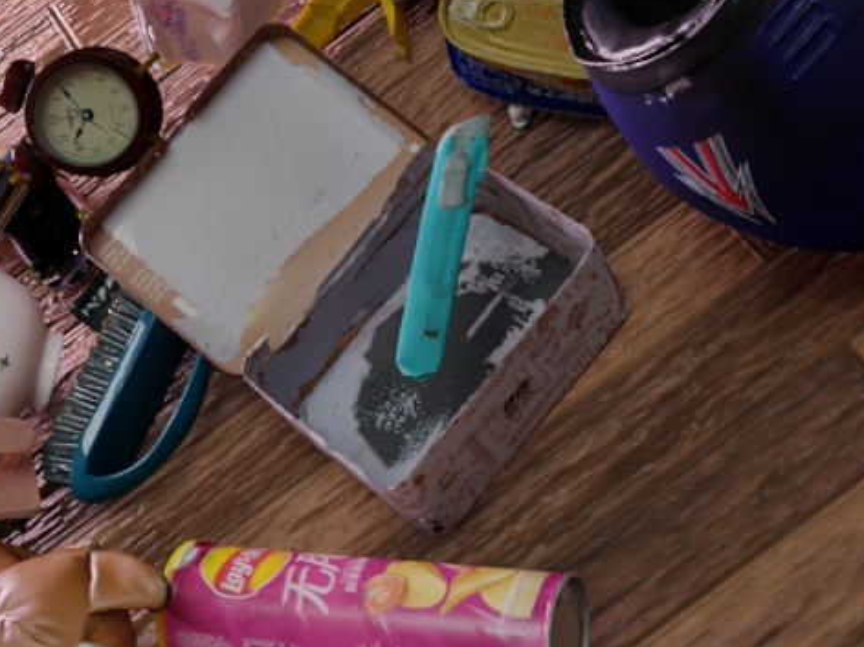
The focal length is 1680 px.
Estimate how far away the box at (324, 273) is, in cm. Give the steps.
Opposite edges: (178, 121), (545, 419)
Actual span parallel to the image plane ≈ 26.2 cm
Apparent span = √((545 − 178)² + (419 − 121)²) = 473 px
Depth = focal length × actual span ÷ apparent span = 1680 × 26.2 ÷ 473 = 93.1 cm
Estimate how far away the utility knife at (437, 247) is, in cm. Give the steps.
Opposite edges: (471, 118), (411, 379)
Actual span parallel to the image plane ≈ 13.8 cm
Apparent span = √((471 − 411)² + (379 − 118)²) = 268 px
Depth = focal length × actual span ÷ apparent span = 1680 × 13.8 ÷ 268 = 86.5 cm
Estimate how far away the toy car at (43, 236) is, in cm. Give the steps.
Opposite edges: (26, 191), (88, 277)
Actual span parallel to the image plane ≈ 6.7 cm
Apparent span = √((88 − 26)² + (277 − 191)²) = 106 px
Depth = focal length × actual span ÷ apparent span = 1680 × 6.7 ÷ 106 = 106.2 cm
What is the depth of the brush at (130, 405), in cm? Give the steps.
Opposite edges: (159, 319), (77, 500)
Actual span parallel to the image plane ≈ 11.5 cm
Apparent span = √((159 − 77)² + (500 − 319)²) = 199 px
Depth = focal length × actual span ÷ apparent span = 1680 × 11.5 ÷ 199 = 97.1 cm
